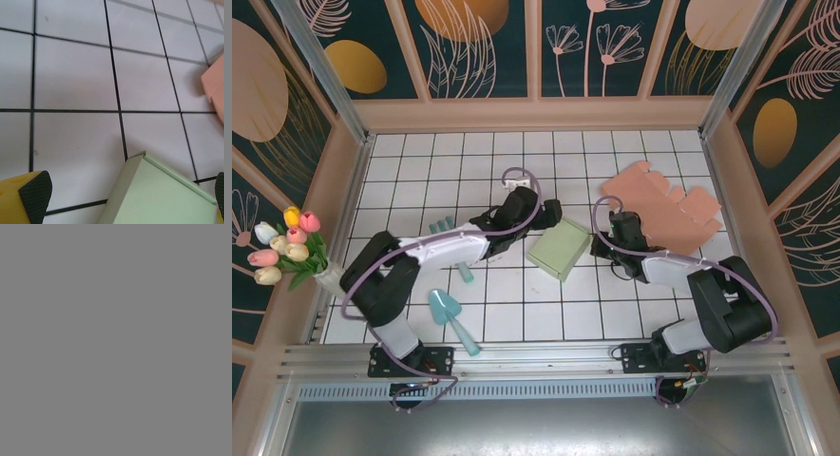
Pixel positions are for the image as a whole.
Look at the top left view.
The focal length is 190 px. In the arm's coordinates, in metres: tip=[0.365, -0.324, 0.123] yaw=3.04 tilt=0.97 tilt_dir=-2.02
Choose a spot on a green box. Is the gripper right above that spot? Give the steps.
Green box: pixel (162, 196)
Where the gripper would land: (82, 188)
Error right in the image ≈ 0.069 m
Error up in the image ≈ -0.008 m
Image right, in the arm's axes = (cos(yaw), sin(yaw)) = (cos(3.04), sin(3.04)) = (-0.995, 0.101)
Image up, in the arm's axes = (-sin(yaw), cos(yaw)) = (-0.101, -0.995)
Move = error right · image right + error up · image up = 0.069 · (-0.995, 0.101) + (-0.008) · (-0.101, -0.995) = (-0.068, 0.015) m
Target = tip + move = (0.365, -0.324) + (-0.068, 0.015) = (0.297, -0.309) m
Length of the move = √((-0.068)² + 0.015²) = 0.070 m
Lined up (within 0.02 m)? 0.070 ≥ 0.02, so no
